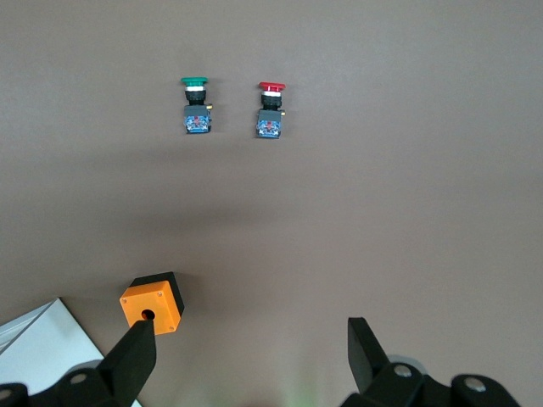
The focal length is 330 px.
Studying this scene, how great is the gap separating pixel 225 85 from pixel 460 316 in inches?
23.32

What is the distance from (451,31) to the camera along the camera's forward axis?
472 millimetres

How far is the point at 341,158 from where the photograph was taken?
1.715 feet

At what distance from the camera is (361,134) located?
51.2cm

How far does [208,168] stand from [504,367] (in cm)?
70.1

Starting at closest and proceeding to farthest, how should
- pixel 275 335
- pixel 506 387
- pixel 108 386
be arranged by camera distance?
pixel 108 386
pixel 275 335
pixel 506 387

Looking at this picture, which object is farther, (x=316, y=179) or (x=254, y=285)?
(x=254, y=285)

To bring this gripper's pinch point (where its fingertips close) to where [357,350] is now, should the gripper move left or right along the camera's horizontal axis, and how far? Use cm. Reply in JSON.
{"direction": "right", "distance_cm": 4.6}

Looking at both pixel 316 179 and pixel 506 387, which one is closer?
pixel 316 179

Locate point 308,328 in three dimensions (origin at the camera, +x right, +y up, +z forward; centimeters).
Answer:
(6.6, -23.3, 61.7)

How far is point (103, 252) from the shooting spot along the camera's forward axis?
0.56 m

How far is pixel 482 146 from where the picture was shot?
1.713 ft

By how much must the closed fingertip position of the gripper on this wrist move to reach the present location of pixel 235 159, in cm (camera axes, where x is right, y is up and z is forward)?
(-4.9, 13.1, 35.6)

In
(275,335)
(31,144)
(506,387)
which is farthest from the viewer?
(506,387)

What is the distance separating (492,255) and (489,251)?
1.2cm

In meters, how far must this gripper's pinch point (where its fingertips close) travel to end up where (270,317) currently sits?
0.47

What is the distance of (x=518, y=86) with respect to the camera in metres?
0.50

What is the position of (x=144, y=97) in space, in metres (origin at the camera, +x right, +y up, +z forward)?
(-0.193, 0.160, 0.489)

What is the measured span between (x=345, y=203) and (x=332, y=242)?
7.1cm

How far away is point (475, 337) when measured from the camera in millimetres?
633

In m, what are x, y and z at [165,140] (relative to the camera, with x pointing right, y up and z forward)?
(-0.168, 0.100, 0.508)

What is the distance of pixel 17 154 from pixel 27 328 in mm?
268

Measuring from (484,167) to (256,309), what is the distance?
460mm

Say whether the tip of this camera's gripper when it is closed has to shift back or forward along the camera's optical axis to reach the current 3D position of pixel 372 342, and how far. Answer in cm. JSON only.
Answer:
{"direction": "back", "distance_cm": 4.2}

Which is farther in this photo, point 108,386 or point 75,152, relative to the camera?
point 75,152

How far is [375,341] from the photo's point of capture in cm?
12.7

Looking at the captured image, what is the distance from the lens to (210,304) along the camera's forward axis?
23.46 inches
